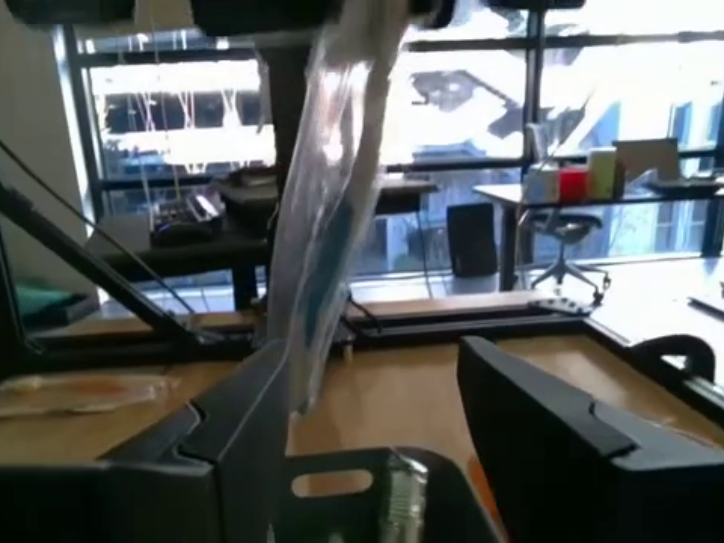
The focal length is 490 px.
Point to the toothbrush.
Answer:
(331,196)

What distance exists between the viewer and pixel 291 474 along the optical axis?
0.283m

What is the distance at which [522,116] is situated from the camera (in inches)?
140.83

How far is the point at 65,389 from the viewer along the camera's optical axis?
1.728 ft

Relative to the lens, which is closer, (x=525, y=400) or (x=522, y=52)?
(x=525, y=400)

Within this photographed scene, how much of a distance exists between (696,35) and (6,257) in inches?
175.02

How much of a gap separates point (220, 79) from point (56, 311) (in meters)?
1.838

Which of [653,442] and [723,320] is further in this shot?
[723,320]

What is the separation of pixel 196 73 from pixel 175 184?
0.741 meters

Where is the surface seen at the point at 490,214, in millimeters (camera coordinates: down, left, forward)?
(-403, -910, 3494)

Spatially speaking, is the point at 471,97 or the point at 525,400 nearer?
the point at 525,400

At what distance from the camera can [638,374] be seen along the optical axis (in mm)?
539

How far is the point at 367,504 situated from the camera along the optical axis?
0.284 meters

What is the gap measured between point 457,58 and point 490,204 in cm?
105.0

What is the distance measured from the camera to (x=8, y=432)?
449mm

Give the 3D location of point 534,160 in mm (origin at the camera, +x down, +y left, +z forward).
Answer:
(-804, -1244, 3568)

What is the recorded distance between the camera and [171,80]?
3089mm

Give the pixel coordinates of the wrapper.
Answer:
[296,355]

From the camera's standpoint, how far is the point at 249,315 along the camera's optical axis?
72.0 centimetres
